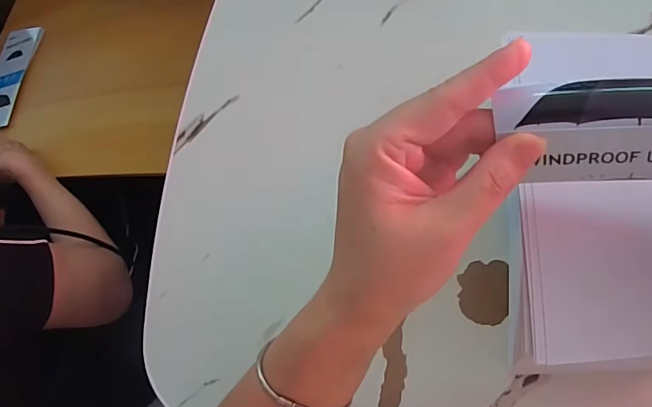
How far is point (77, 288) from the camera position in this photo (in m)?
0.489

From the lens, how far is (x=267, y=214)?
350 millimetres

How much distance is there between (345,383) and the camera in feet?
0.763

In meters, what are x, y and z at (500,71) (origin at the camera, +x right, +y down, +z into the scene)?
(0.065, -0.053, 0.178)

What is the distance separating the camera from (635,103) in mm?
167

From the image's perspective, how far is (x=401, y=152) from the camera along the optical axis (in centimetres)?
18.8

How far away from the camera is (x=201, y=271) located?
0.353 metres

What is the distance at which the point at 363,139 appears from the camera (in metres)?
0.195

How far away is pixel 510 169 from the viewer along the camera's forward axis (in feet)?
0.599

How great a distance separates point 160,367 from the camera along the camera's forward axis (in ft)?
1.144
